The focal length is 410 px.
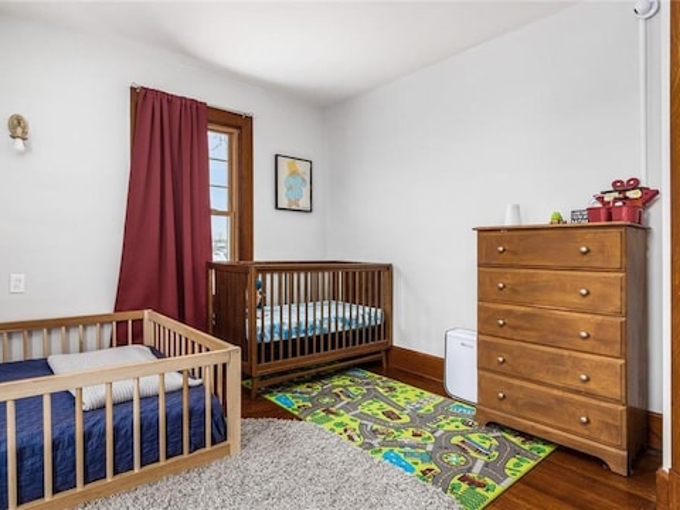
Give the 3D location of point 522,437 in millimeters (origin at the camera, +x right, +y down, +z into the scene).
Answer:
(929, 931, 2148)

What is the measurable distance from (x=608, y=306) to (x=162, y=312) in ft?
8.64

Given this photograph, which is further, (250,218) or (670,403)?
(250,218)

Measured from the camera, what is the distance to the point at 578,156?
2.37 m

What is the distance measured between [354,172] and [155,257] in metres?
1.85

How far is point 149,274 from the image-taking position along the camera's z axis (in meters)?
2.79

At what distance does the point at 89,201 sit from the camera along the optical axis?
8.68 feet

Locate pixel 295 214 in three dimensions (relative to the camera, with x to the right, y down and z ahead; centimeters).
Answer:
(-42, -37, 380)

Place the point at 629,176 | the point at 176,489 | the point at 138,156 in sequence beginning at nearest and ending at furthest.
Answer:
the point at 176,489, the point at 629,176, the point at 138,156

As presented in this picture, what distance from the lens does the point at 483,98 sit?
282cm

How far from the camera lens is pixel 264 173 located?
3572 mm

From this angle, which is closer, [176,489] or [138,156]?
[176,489]

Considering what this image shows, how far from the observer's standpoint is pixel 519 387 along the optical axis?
2.11 meters

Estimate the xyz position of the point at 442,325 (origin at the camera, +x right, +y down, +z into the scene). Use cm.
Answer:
(75, 51, 305)

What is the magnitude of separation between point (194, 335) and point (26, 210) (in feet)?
4.44

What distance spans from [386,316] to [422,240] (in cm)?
70

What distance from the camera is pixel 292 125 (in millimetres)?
3759

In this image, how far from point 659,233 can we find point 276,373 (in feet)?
7.81

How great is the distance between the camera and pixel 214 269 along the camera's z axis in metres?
3.01

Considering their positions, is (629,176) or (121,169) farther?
(121,169)

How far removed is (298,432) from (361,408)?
502 millimetres

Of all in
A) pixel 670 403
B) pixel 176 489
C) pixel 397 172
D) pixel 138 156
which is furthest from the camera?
pixel 397 172

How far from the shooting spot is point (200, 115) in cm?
306
